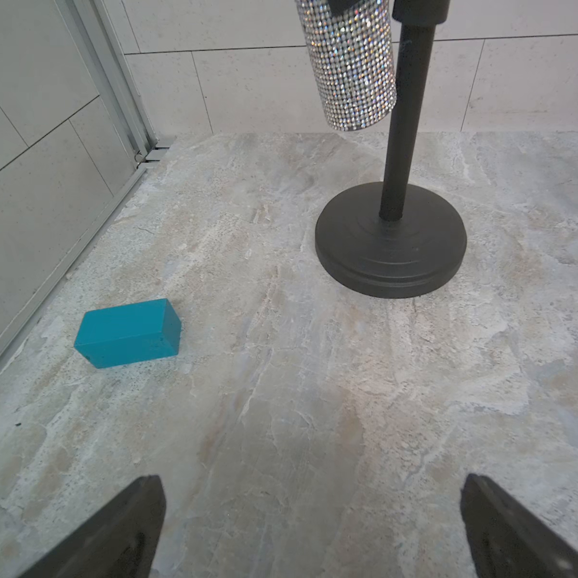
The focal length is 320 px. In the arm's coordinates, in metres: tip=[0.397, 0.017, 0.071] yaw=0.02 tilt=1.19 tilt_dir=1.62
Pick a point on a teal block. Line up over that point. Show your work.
Teal block: pixel (126, 334)
Going straight down, the gripper lands at: (328, 518)
Offset right in the picture ≈ -0.107 m
Offset up in the picture ≈ 0.076 m
Picture right, in the arm's axes = (cos(yaw), sin(yaw)) = (cos(0.02), sin(0.02)) = (1.000, 0.020)
Picture up, in the arm's axes = (-sin(yaw), cos(yaw)) = (-0.020, 1.000)
Move = offset right × picture right + offset up × picture up = -0.107 × (1.000, 0.020) + 0.076 × (-0.020, 1.000) = (-0.109, 0.074) m
Goal = tip + move = (0.397, 0.017) + (-0.109, 0.074) = (0.288, 0.091) m
Length of the move = √((-0.109)² + 0.074²) = 0.132 m
Lined up before moving (within 0.02 m)? 0.132 ≥ 0.02, so no
